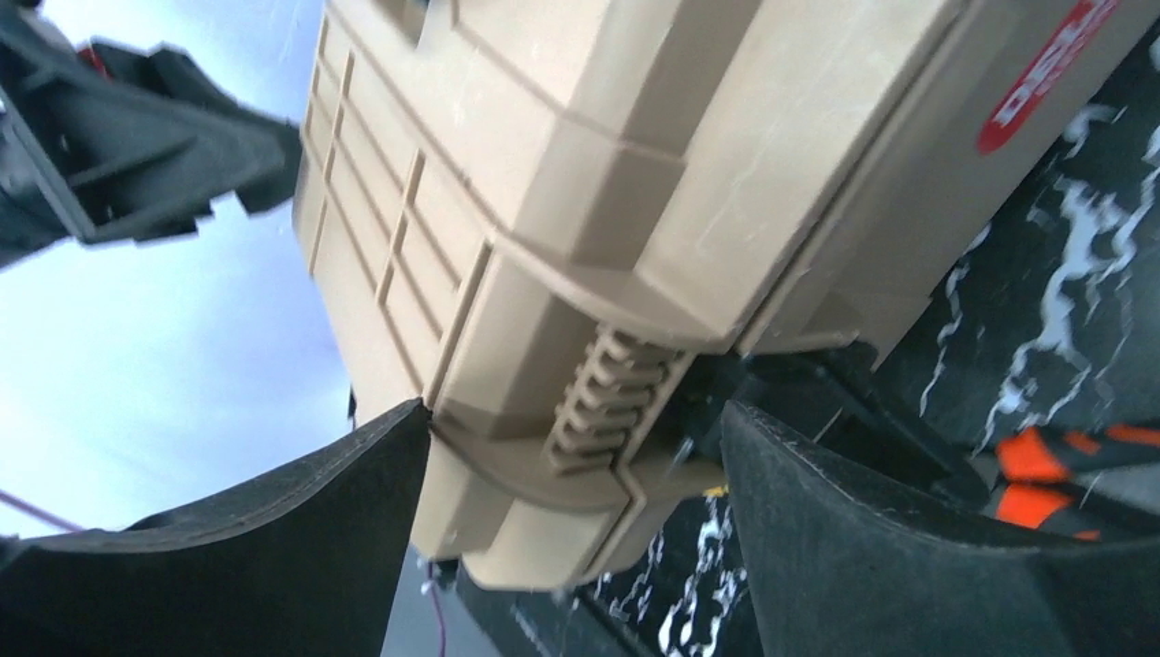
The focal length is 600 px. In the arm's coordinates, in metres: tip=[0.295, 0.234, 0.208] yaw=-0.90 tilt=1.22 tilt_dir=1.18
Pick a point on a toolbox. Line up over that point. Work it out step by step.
Toolbox: pixel (575, 179)
Where the gripper would land: (573, 410)
Gap right in the image ≈ 0.027 m
Gap up in the image ≈ 0.047 m
Image right, in the arm's axes = (cos(yaw), sin(yaw)) = (cos(-0.90), sin(-0.90)) = (0.622, -0.783)
Image up, in the arm's axes = (-sin(yaw), cos(yaw)) = (0.783, 0.622)
Move = gap right × image right + gap up × image up = 0.027 × (0.622, -0.783) + 0.047 × (0.783, 0.622) = (0.054, 0.008) m
Goal = tip + move = (0.295, 0.234) + (0.054, 0.008) = (0.349, 0.242) m
Distance to move = √(0.054² + 0.008²) = 0.055 m
Lined up before moving (within 0.02 m)? 0.055 ≥ 0.02, so no
